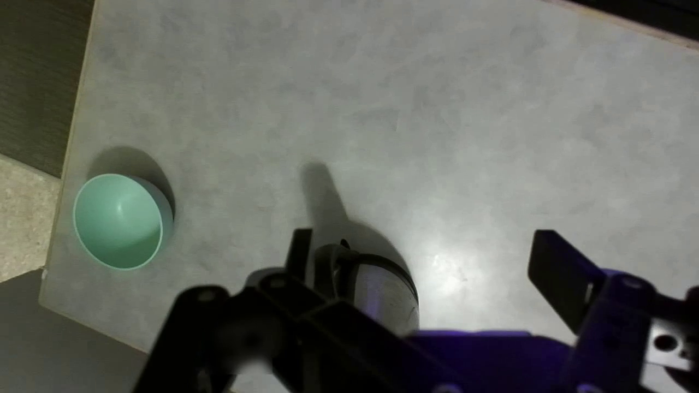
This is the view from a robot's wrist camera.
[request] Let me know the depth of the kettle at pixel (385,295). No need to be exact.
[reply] 51 centimeters
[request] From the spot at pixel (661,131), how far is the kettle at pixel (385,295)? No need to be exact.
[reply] 42 centimeters
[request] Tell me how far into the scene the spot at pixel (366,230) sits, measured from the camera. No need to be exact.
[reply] 61 centimeters
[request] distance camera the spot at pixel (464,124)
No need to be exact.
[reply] 56 centimeters
